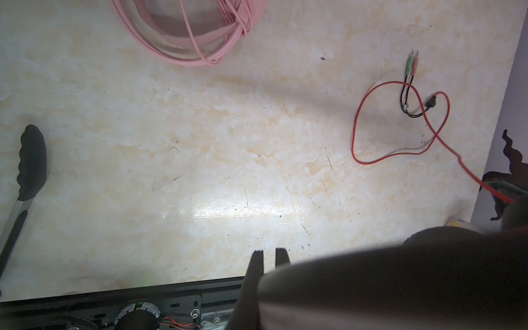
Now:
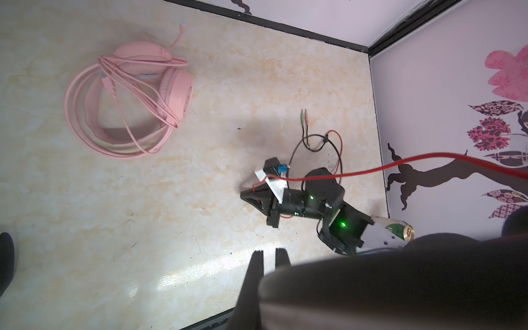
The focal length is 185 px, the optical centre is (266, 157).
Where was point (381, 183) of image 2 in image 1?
[477, 180]
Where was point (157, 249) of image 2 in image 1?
[201, 190]
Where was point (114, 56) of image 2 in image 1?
out of view
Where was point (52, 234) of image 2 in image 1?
[88, 141]
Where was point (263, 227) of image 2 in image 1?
[323, 196]
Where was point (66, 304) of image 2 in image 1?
[102, 223]
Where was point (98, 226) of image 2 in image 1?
[138, 145]
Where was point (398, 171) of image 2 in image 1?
[506, 170]
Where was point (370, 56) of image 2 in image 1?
out of view
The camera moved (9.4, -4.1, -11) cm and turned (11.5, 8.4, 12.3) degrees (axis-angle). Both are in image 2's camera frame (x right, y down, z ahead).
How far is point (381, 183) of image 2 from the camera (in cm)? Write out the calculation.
In image 1: (477, 180)
Lens distortion: small
Corrected for the turn = (477, 180) rotated by (-11.5, -8.4, -12.3) degrees = (430, 175)
Disparity in x = 430 - 381 = 49 px
Pixels from centre = 430 - 266 = 164 px
Depth = (focal length · move right - pixels from centre · move ahead) / disparity = (185 · 9.4 - 164 · (-11)) / 49 = (1739 - (-1804)) / 49 = 3543 / 49 = 72.3 cm
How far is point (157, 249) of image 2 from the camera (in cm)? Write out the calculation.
In image 1: (201, 190)
Lens distortion: small, but non-square pixels can throw off triangulation
Estimated depth ≈ 39.2 cm
